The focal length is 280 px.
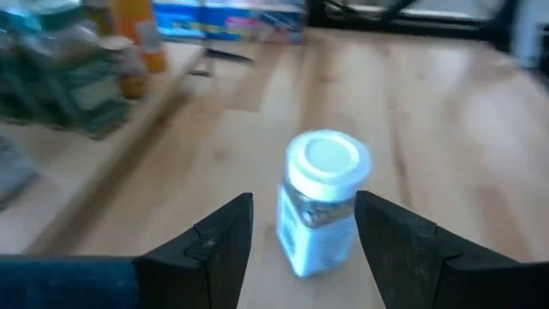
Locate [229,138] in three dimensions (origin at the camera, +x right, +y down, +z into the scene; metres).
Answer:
(-0.054, -0.022, 0.325)

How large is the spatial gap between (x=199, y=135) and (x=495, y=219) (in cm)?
31.0

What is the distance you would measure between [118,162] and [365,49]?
449mm

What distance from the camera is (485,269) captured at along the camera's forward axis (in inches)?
1.89

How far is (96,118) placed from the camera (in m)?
0.24

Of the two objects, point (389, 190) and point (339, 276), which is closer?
point (339, 276)

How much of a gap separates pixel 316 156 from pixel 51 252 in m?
0.23

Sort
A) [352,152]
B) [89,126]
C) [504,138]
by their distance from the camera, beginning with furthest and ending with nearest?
[504,138]
[89,126]
[352,152]

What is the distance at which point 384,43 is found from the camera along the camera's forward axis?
53.4cm

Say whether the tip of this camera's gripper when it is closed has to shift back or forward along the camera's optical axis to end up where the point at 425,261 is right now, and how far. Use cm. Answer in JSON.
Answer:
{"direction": "back", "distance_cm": 4.6}

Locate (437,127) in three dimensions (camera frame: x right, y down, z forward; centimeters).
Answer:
(20.1, -3.7, 34.4)

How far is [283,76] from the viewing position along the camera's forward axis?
0.43 m

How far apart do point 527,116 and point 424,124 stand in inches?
5.74

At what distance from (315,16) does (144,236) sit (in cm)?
53.1

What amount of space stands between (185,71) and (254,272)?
26.6cm

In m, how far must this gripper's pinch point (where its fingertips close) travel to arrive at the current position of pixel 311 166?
0.04

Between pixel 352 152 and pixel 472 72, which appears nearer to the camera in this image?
pixel 352 152

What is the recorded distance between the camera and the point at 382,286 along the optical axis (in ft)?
0.28

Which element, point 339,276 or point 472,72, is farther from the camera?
point 472,72

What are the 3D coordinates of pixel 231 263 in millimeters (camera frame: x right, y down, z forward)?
(-12, 29, 75)

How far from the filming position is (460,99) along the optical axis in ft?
1.28

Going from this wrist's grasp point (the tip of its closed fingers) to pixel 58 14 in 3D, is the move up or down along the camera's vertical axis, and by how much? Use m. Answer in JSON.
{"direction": "up", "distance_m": 0.117}

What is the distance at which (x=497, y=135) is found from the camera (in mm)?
335

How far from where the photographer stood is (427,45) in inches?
20.84

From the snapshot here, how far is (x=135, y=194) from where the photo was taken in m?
0.26

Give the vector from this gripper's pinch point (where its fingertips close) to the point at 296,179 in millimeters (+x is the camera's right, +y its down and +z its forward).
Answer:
(0, -7, 36)

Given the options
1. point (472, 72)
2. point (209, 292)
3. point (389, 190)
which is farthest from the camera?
point (472, 72)
